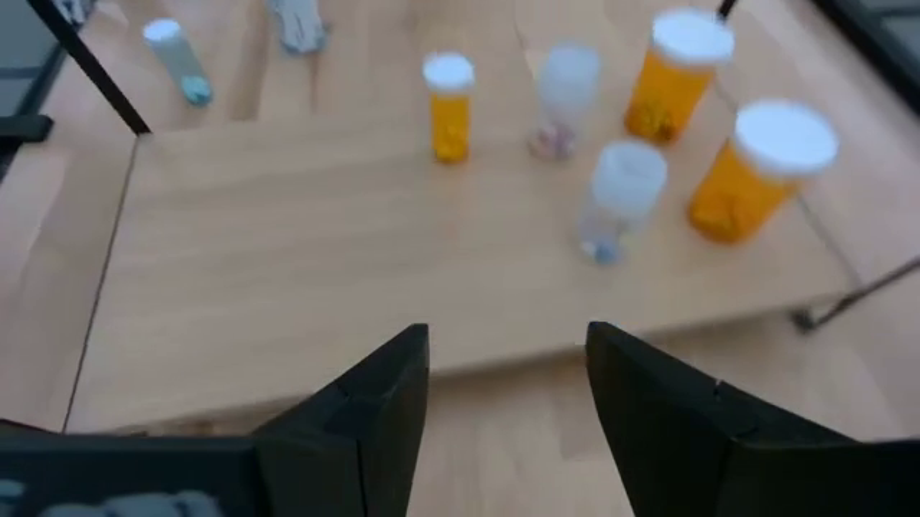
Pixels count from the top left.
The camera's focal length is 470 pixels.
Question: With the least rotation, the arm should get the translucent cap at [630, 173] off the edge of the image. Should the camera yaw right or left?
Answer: left

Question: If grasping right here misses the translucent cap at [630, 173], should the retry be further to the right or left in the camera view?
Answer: right

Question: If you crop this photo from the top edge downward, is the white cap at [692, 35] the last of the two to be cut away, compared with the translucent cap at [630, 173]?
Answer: no

